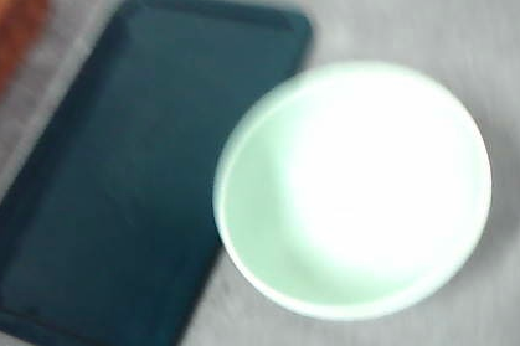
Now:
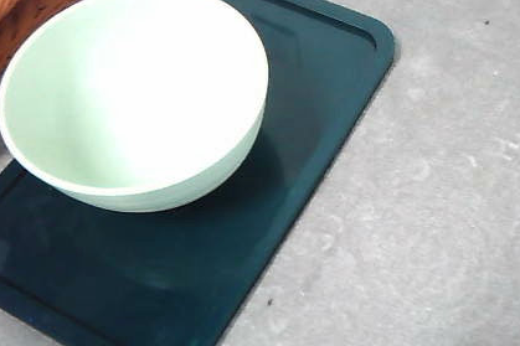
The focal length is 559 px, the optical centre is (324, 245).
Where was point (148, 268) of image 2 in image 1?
[120, 277]
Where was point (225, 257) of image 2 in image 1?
[182, 256]
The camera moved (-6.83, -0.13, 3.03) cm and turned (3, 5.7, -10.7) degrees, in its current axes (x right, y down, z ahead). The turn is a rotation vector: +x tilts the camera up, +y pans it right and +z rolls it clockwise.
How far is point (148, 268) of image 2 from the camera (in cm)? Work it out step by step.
Match in image 1: (120, 277)
Lens distortion: small
With the camera's turn undone = (120, 277) rotated by (-3, -5.7, 10.7) degrees = (49, 263)
Disparity in x = 49 − 148 = -99 px
Pixels from centre = 49 − 324 = -275 px
Depth = (focal length × move right − pixels from centre × move ahead) / disparity = (559 × (-6.83) − (-275) × 3.03) / (-99) = (-3817.97 − (-833.25)) / (-99) = -2984.72 / (-99) = 30.1 cm
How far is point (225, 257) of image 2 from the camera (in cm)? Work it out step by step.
Match in image 1: (182, 256)
Lens distortion: small
With the camera's turn undone = (182, 256) rotated by (-3, -5.7, 10.7) degrees = (119, 253)
Disparity in x = 119 − 225 = -106 px
Pixels from centre = 119 − 324 = -205 px
Depth = (focal length × move right − pixels from centre × move ahead) / disparity = (559 × (-6.83) − (-205) × 3.03) / (-106) = (-3817.97 − (-621.15)) / (-106) = -3196.82 / (-106) = 30.2 cm
